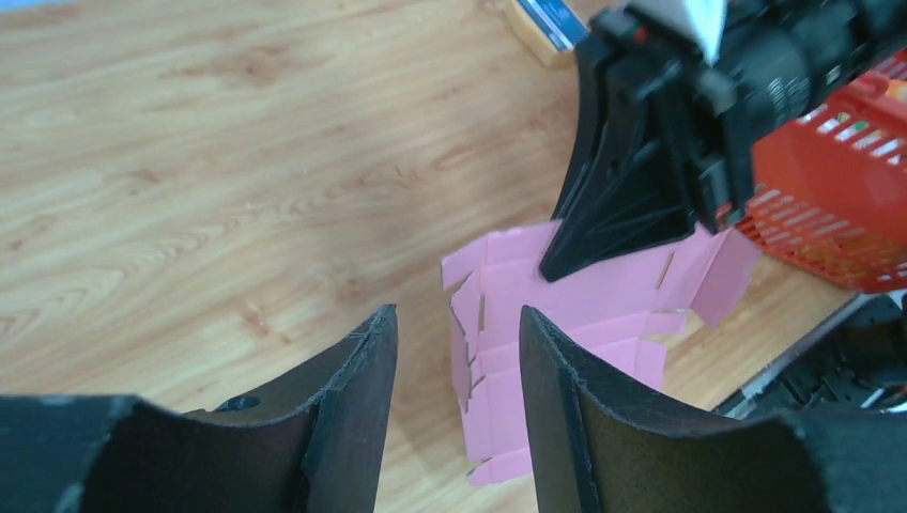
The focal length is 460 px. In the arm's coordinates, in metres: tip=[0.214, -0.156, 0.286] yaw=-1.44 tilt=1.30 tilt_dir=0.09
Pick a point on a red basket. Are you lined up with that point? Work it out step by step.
Red basket: at (826, 208)
Going straight down, the gripper lands at: (406, 405)
Gap right in the picture ≈ 0.374 m
Gap up in the picture ≈ 0.175 m
Picture right, in the arm's axes = (cos(yaw), sin(yaw)) = (cos(-1.44), sin(-1.44)) = (0.130, -0.991)
Picture up, in the arm's axes = (-sin(yaw), cos(yaw)) = (0.991, 0.130)
Move = gap right × picture right + gap up × picture up = 0.374 × (0.130, -0.991) + 0.175 × (0.991, 0.130) = (0.222, -0.348) m
Goal = tip + move = (0.214, -0.156) + (0.222, -0.348) = (0.436, -0.504) m
Length of the move = √(0.222² + (-0.348)²) = 0.413 m
Lined up (within 0.02 m)? 0.413 ≥ 0.02, so no
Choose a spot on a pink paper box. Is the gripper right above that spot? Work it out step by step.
Pink paper box: at (625, 299)
Going straight down, the gripper lands at: (406, 405)
Gap right in the picture ≈ 0.128 m
Gap up in the picture ≈ 0.053 m
Picture right, in the arm's axes = (cos(yaw), sin(yaw)) = (cos(-1.44), sin(-1.44)) = (0.130, -0.991)
Picture up, in the arm's axes = (-sin(yaw), cos(yaw)) = (0.991, 0.130)
Move = gap right × picture right + gap up × picture up = 0.128 × (0.130, -0.991) + 0.053 × (0.991, 0.130) = (0.069, -0.120) m
Goal = tip + move = (0.214, -0.156) + (0.069, -0.120) = (0.283, -0.276) m
Length of the move = √(0.069² + (-0.120)²) = 0.138 m
Lined up (within 0.02 m)? 0.138 ≥ 0.02, so no
